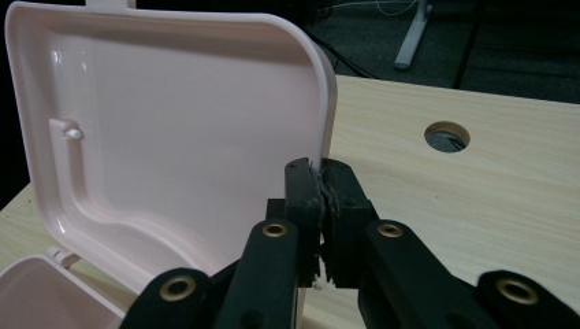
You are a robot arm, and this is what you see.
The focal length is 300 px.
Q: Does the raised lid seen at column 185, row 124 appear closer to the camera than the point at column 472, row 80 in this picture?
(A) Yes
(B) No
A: A
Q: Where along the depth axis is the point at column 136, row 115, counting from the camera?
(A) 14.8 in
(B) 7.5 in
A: B
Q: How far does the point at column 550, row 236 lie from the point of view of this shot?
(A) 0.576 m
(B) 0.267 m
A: B
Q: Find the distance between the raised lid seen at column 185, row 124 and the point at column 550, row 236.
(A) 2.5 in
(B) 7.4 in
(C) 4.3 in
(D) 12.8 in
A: D
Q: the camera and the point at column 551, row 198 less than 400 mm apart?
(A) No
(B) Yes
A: B
